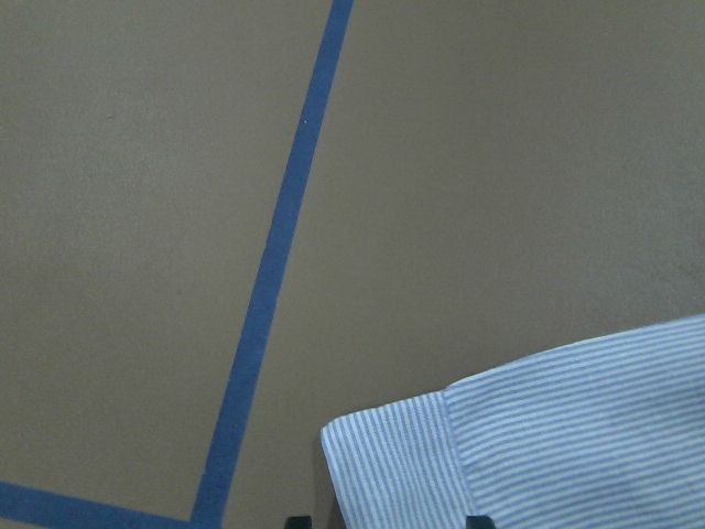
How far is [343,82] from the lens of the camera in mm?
234

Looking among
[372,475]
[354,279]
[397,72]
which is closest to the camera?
[372,475]

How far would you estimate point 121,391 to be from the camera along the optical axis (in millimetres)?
177

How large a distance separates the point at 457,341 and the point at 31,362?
0.152 metres

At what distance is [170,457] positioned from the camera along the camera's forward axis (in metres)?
0.170

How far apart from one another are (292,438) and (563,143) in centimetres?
16.7

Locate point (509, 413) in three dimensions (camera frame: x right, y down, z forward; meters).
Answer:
(0.054, 0.050, 0.177)

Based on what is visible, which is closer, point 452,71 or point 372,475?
point 372,475

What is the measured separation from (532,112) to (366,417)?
0.154 m

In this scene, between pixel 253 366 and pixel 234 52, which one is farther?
pixel 234 52

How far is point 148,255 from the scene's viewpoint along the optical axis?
0.198 m

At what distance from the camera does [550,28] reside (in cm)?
25.2

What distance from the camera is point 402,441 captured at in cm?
17.2

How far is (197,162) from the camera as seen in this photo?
21.5cm

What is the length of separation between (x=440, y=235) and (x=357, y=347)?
0.057 m

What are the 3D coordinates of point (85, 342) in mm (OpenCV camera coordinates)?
(-96, 27, 184)

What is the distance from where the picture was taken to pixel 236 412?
0.176m

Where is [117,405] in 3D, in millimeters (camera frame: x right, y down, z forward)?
(-81, 47, 176)

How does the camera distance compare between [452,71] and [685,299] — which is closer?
[685,299]

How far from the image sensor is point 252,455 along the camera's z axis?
17.1 centimetres

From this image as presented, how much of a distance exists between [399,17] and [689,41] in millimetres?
144

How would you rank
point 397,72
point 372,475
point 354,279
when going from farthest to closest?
point 397,72
point 354,279
point 372,475

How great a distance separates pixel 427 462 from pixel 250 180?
12.8cm
